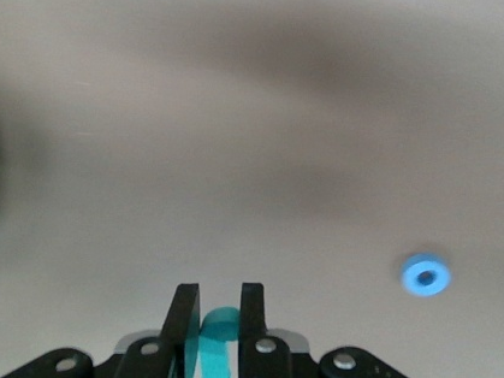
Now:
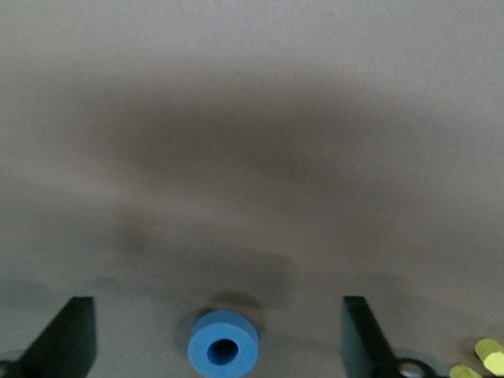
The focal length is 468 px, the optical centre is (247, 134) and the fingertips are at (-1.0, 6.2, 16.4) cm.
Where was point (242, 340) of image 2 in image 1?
[441, 271]
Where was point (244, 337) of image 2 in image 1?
[443, 270]
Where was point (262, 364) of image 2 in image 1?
[451, 284]
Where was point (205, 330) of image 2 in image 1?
[416, 267]
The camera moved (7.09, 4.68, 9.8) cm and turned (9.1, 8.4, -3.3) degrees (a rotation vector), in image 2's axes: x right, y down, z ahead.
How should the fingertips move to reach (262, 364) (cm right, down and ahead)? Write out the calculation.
Same point in image 1: (451, 284)
Lens distortion: small
With the camera's turn undone = (451, 284) rotated by (-9.1, -8.4, 3.3) degrees = (373, 371)
Parallax in x = 373 − 262 = 111 px
Pixels from centre = 373 − 247 = 126 px
Depth = (focal length × move right − pixels from centre × move ahead) / parallax = (468 × 7.09 − 126 × 9.8) / 111 = (3318.12 − 1234.8) / 111 = 2083.32 / 111 = 18.8 cm
Right of the camera = (x − centre x) × depth / focal length = (262 − 247) × 18.8 / 468 = 0.6 cm
Down from the camera = (y − centre y) × depth / focal length = (364 − 134) × 18.8 / 468 = 9.2 cm
Offset = (right, down, depth) − fingertips = (0.6, 9.2, 18.8) − (-1.0, 6.2, 16.4) = (1.6, 3.0, 2.4) cm
Would closing now pinch that exact spot? no
